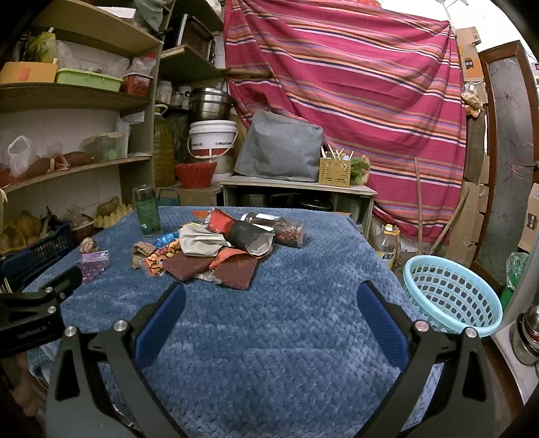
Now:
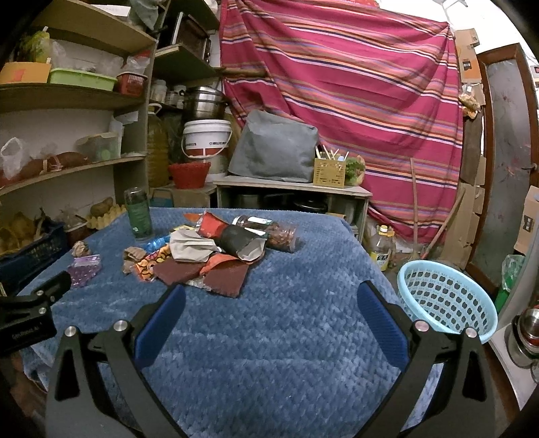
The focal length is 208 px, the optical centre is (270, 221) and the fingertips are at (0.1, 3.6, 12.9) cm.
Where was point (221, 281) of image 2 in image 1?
[231, 275]
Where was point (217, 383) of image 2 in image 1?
[228, 373]
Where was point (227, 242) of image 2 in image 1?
[236, 237]
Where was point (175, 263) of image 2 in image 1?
[184, 257]
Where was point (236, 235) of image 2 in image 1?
[245, 230]
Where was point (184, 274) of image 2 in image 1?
[194, 268]
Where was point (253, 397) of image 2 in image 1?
[263, 386]
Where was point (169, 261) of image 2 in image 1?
[179, 256]
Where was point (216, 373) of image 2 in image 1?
[226, 363]
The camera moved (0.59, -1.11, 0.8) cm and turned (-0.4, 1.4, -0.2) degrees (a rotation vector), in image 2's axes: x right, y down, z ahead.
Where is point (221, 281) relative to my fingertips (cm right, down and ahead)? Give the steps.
In image 1: (231, 275)
Lens distortion: small
With the camera's turn undone = (231, 275) rotated by (0.4, -1.4, 0.2) degrees = (226, 274)
Parallax in y = 274 - 281 = -7 px, too small to triangulate
Depth by eye ≈ 29.4 cm
Right of the camera ≈ -7.3 cm
Down from the camera ≈ 8.9 cm
Offset = (right, down, depth) - fingertips = (-7.3, 8.9, 29.4) - (0.1, 3.6, 12.9) = (-7.4, 5.3, 16.5) cm
Would closing now pinch that exact spot? no
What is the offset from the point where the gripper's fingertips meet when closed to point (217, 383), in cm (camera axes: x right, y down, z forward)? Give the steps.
In image 1: (228, 373)
Lens distortion: too large to triangulate
Depth by eye ≈ 14.8 cm
Right of the camera ≈ -5.1 cm
Down from the camera ≈ 15.4 cm
Offset = (right, down, depth) - fingertips = (-5.1, 15.4, 14.8) - (0.1, 3.6, 12.9) = (-5.2, 11.8, 1.9) cm
Would closing now pinch that exact spot? no
